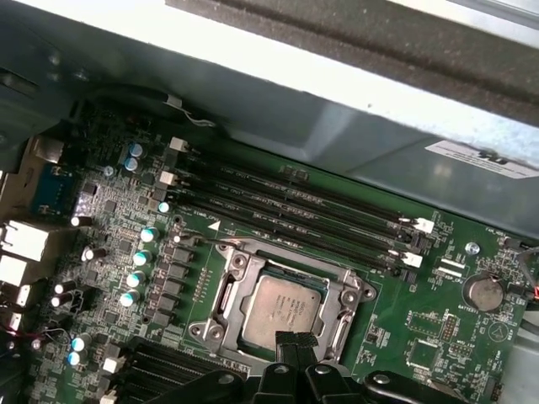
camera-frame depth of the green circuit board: 21 centimeters
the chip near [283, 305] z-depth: 20 centimeters
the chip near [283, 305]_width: 4 centimeters
